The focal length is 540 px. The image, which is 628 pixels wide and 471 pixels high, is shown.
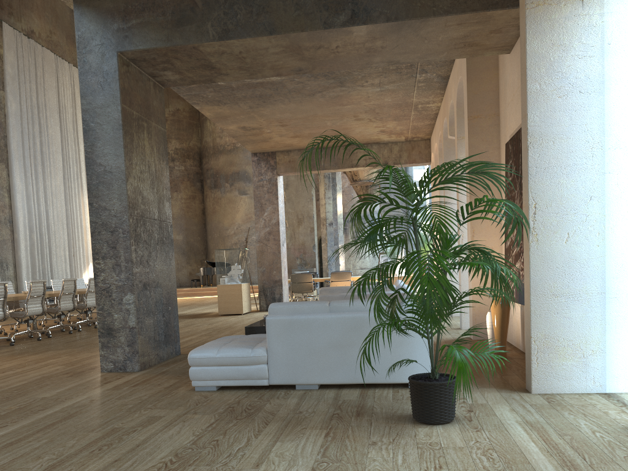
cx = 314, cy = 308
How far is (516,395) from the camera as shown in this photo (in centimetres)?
396

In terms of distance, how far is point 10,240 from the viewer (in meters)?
16.1

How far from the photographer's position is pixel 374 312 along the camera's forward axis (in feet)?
11.4

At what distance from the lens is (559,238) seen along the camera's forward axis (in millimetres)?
3876

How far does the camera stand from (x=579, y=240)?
12.7 ft

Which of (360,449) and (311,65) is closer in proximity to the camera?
(360,449)

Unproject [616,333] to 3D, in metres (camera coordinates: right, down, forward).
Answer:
(19.05, 1.61, 33.92)

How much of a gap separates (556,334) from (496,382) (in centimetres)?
69

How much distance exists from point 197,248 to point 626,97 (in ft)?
92.0

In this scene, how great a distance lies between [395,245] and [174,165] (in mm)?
26183

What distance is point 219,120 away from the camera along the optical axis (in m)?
10.1

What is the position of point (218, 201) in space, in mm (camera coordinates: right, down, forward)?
(-4869, -5424, 27342)

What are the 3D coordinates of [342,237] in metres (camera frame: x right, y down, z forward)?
(1.26, -3.12, 23.76)

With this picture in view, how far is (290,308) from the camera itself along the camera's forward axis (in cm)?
453

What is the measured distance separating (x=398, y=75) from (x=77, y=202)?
48.6 ft

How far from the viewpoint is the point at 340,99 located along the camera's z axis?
362 inches

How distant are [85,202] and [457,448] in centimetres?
1985

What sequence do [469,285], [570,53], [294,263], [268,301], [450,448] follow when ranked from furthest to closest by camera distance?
[294,263] → [268,301] → [469,285] → [570,53] → [450,448]

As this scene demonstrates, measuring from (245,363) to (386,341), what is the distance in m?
1.18

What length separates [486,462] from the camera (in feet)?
8.74

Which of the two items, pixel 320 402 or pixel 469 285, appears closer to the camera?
pixel 320 402

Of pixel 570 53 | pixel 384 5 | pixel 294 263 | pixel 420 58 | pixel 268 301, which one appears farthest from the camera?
pixel 294 263
